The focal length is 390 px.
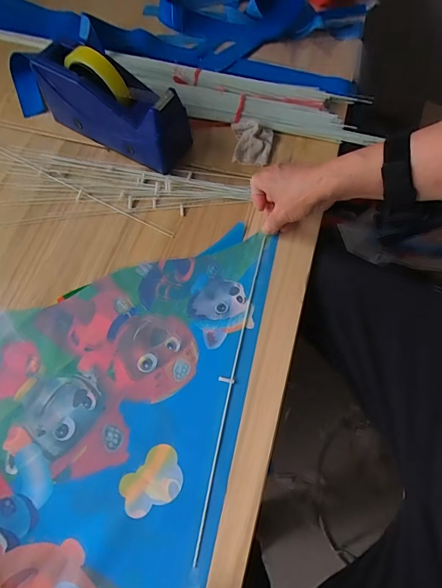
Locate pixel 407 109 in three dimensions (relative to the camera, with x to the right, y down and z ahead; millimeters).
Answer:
(467, -464, 977)

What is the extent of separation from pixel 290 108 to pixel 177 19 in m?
0.268

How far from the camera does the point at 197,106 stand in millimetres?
565

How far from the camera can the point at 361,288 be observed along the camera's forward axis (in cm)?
45.9

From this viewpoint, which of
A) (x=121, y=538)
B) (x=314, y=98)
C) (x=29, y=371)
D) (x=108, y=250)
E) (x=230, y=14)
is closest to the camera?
(x=121, y=538)

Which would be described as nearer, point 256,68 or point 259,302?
point 259,302

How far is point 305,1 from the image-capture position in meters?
0.636

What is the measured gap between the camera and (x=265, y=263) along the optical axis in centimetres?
48.4

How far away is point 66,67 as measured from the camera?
0.489m

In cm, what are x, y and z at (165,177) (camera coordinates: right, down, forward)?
(-7.6, -15.8, 52.8)

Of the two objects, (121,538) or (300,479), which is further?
(300,479)

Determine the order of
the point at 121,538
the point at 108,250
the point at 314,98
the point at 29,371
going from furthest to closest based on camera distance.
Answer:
the point at 314,98 → the point at 108,250 → the point at 29,371 → the point at 121,538

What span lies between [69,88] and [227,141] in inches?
8.50

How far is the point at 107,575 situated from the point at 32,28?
800 mm

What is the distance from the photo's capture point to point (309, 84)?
57.5 cm

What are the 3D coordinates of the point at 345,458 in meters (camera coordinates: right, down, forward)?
(0.273, 0.363, 0.856)

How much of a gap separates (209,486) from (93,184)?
40.5 centimetres

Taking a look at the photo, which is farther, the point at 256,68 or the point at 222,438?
the point at 256,68

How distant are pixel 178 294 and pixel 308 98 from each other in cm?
34.5

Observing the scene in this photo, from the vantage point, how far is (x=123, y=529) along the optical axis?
37.4 centimetres

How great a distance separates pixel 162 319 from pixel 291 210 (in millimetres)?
190

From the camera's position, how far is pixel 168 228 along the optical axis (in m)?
0.503

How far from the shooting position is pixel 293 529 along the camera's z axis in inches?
31.66
